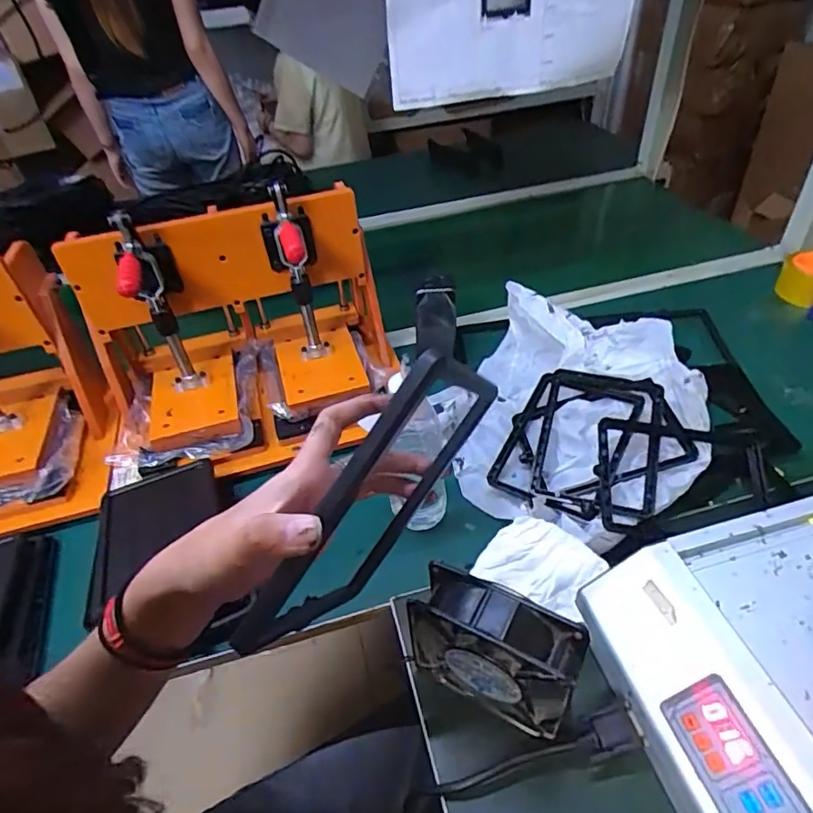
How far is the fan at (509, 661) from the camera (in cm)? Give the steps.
Endpoints: (407, 607), (574, 690)
Real size ~ 14.0 cm
Size in the image = sqrt((574 - 407)**2 + (690 - 607)**2) = 186 px
Focal length ~ 530 px
Depth = focal length * real size / size in the image = 530 * 14.0 / 186 = 39.9 cm
